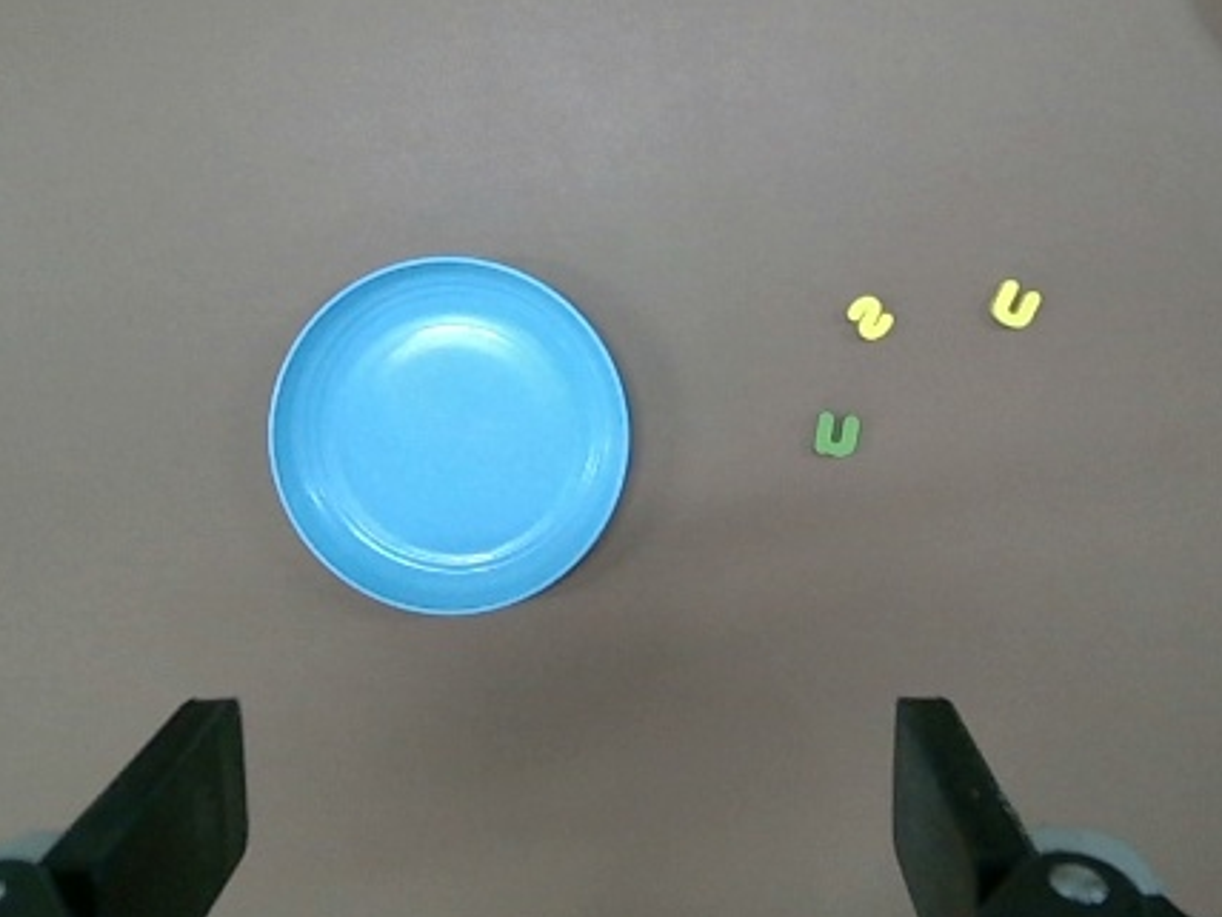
Prompt: Estimate the blue plate's real width, not how big it looks in the image.
Response: 19.9 cm.

Prompt: What's the range from the camera to the blue plate?
Response: 62.6 cm.

